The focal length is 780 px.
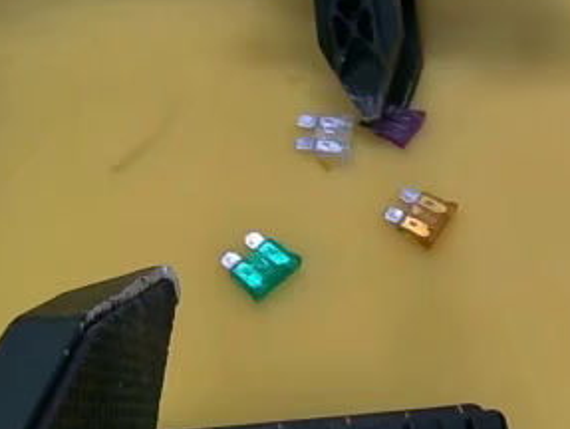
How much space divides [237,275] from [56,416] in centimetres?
16.1

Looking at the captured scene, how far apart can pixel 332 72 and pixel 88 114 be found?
8.6 centimetres

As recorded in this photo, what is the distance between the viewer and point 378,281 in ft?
0.772

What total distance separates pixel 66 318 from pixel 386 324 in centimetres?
15.9

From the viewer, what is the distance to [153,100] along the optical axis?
268 mm

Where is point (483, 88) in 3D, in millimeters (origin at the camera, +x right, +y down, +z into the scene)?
(74, -47, 288)

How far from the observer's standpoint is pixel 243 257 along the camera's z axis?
0.236 metres

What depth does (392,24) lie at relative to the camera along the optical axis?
263 mm

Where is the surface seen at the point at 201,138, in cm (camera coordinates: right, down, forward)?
(-2.7, -2.5, 26.0)

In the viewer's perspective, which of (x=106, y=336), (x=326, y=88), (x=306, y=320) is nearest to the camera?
(x=106, y=336)

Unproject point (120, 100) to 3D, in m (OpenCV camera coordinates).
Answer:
(-0.055, -0.038, 0.266)

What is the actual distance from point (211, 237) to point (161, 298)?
0.137 m

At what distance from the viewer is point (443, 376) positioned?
22.0cm

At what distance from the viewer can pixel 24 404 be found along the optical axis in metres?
0.068

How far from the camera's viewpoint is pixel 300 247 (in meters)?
0.240

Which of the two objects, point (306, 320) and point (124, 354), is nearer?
point (124, 354)

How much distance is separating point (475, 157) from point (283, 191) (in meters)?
0.070

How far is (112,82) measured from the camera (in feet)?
0.887

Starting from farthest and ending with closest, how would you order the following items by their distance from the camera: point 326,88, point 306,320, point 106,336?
point 326,88 > point 306,320 > point 106,336

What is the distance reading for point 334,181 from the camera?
0.255m

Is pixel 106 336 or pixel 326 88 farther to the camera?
pixel 326 88

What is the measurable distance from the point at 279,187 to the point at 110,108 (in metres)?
0.063

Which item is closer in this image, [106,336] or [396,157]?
[106,336]
